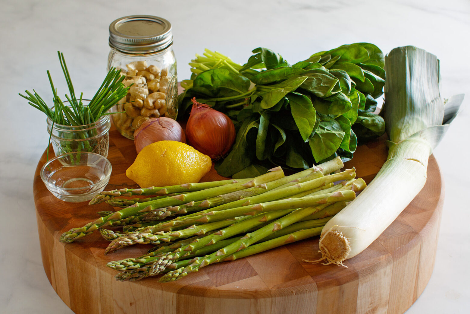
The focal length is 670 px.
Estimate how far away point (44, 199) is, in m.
0.613
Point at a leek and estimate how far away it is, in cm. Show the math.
Position in the image: (404, 153)
Endpoints: (343, 264), (434, 55)
Size in pixels = √((434 - 343)² + (264 - 55)²) = 228 px
Real size ≈ 22.6 cm
Distance from the camera = focal length × real size / size in pixels = 670 × 22.6 / 228 = 66.4 cm
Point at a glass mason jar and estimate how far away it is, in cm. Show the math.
Position in the image: (143, 70)
Endpoints: (133, 138), (141, 15)
Size in pixels = √((141 - 133)² + (138 - 15)²) = 123 px
Real size ≈ 12.6 cm
Distance from the camera = focal length × real size / size in pixels = 670 × 12.6 / 123 = 68.6 cm
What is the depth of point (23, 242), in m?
0.664
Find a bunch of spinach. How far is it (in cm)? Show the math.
Position in the image: (291, 105)
Endpoints: (180, 112), (381, 93)
Size in pixels = √((381 - 180)² + (112 - 93)²) = 202 px
Real size ≈ 19.9 cm
Distance from the camera = focal length × real size / size in pixels = 670 × 19.9 / 202 = 66.0 cm
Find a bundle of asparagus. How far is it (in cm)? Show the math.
Position in the image: (220, 219)
Endpoints: (60, 240), (363, 186)
Size in pixels = √((363 - 60)² + (240 - 186)²) = 308 px
Real size ≈ 26.3 cm
Distance from the camera = focal length × real size / size in pixels = 670 × 26.3 / 308 = 57.2 cm
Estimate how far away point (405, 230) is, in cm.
59.0
